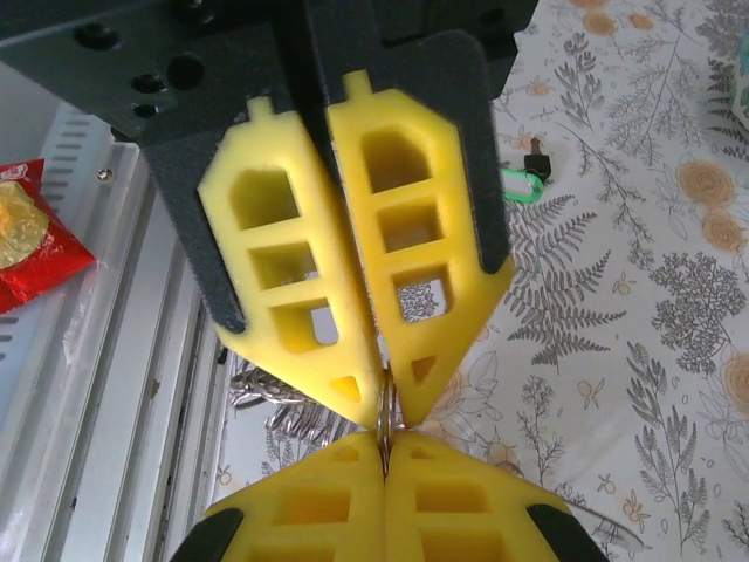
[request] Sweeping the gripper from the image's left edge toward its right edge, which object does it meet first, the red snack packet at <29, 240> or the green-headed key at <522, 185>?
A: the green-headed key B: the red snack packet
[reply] B
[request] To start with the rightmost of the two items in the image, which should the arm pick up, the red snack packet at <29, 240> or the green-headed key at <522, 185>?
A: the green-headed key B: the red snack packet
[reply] A
